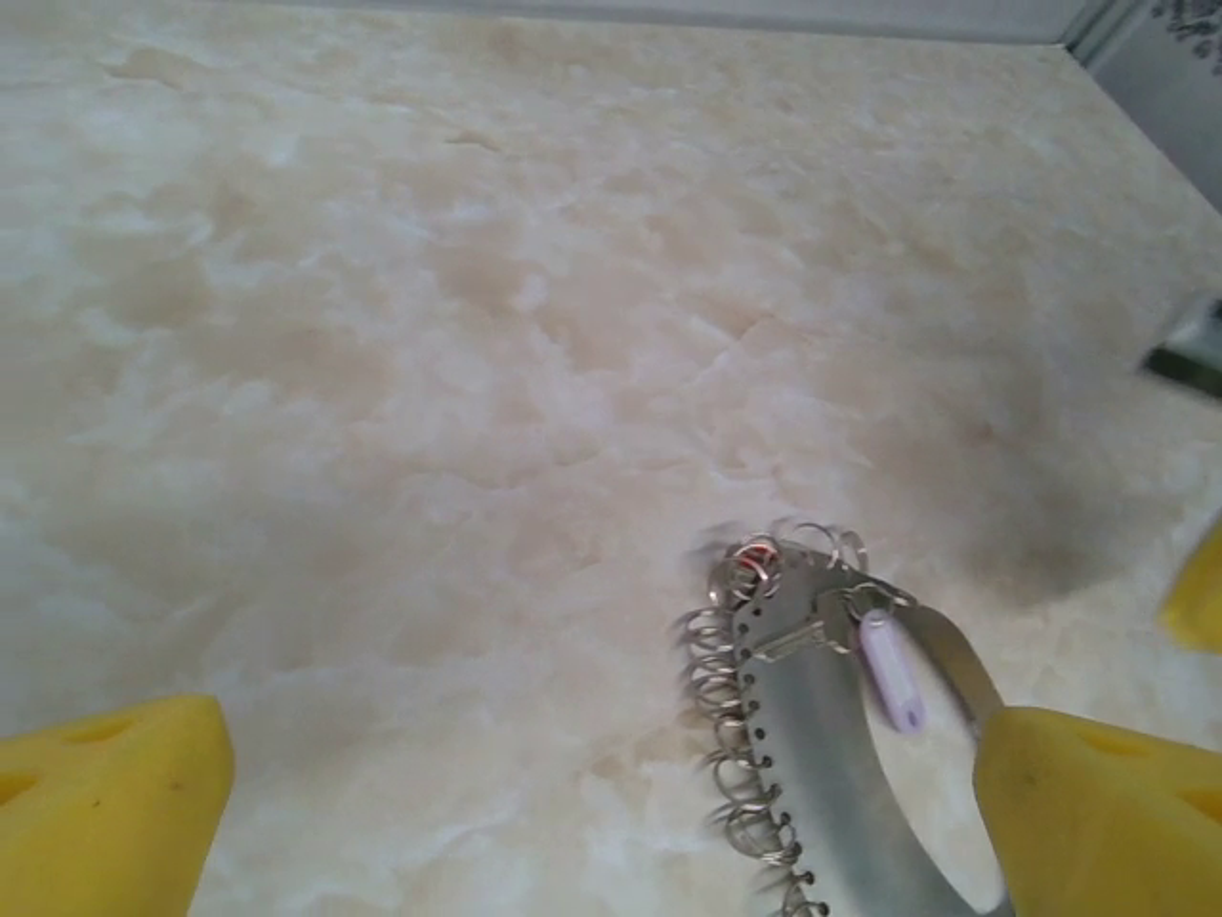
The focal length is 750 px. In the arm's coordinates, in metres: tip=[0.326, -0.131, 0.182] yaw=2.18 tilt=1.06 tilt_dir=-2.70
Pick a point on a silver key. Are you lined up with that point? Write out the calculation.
Silver key: pixel (829, 625)
Going straight down, the gripper lands at: (444, 865)
Error right in the picture ~ 0.145 m
Error up in the picture ~ 0.090 m
Picture right, in the arm's axes = (cos(yaw), sin(yaw)) = (cos(2.18), sin(2.18)) = (-0.572, 0.820)
Picture up, in the arm's axes = (-sin(yaw), cos(yaw)) = (-0.820, -0.572)
Move = error right * picture right + error up * picture up = 0.145 * (-0.572, 0.820) + 0.090 * (-0.820, -0.572) = (-0.157, 0.067) m
Goal = tip + move = (0.326, -0.131) + (-0.157, 0.067) = (0.169, -0.064) m
Distance to move = sqrt((-0.157)**2 + 0.067**2) = 0.171 m
Lined up (within 0.02 m)? 0.171 >= 0.02, so no
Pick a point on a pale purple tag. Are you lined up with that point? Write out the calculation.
Pale purple tag: pixel (881, 640)
Going straight down, the gripper lands at: (444, 865)
Error right in the picture ~ 0.167 m
Error up in the picture ~ 0.086 m
Picture right, in the arm's axes = (cos(yaw), sin(yaw)) = (cos(2.18), sin(2.18)) = (-0.572, 0.820)
Picture up, in the arm's axes = (-sin(yaw), cos(yaw)) = (-0.820, -0.572)
Move = error right * picture right + error up * picture up = 0.167 * (-0.572, 0.820) + 0.086 * (-0.820, -0.572) = (-0.166, 0.088) m
Goal = tip + move = (0.326, -0.131) + (-0.166, 0.088) = (0.160, -0.043) m
Distance to move = sqrt((-0.166)**2 + 0.088**2) = 0.188 m
Lined up (within 0.02 m)? 0.188 >= 0.02, so no
